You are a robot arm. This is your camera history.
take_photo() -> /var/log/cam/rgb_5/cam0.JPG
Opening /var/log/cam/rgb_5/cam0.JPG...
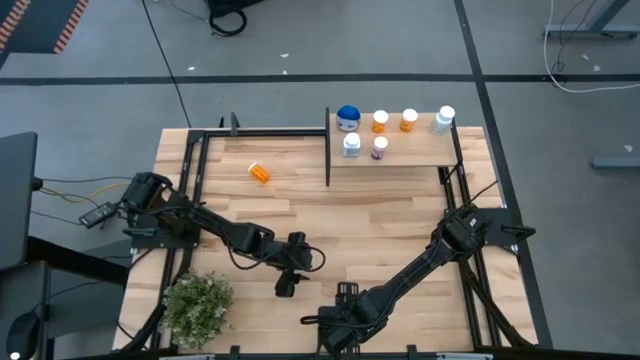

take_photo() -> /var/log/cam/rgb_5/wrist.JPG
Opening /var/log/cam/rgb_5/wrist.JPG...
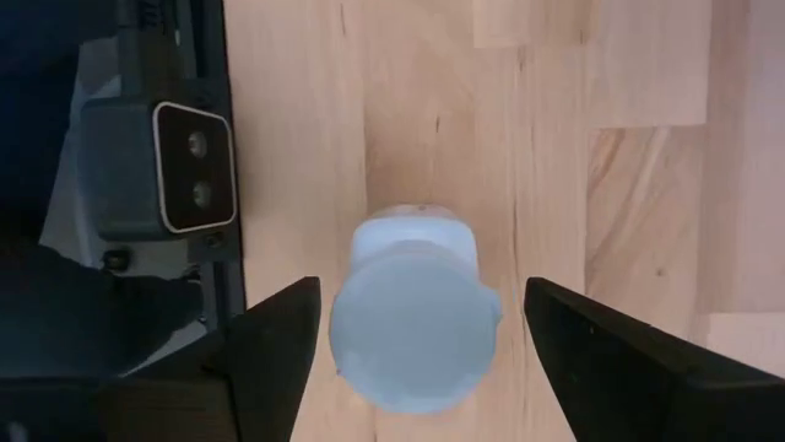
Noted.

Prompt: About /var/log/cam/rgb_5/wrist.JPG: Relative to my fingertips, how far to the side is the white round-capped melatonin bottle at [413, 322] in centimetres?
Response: 0.5 centimetres to the left

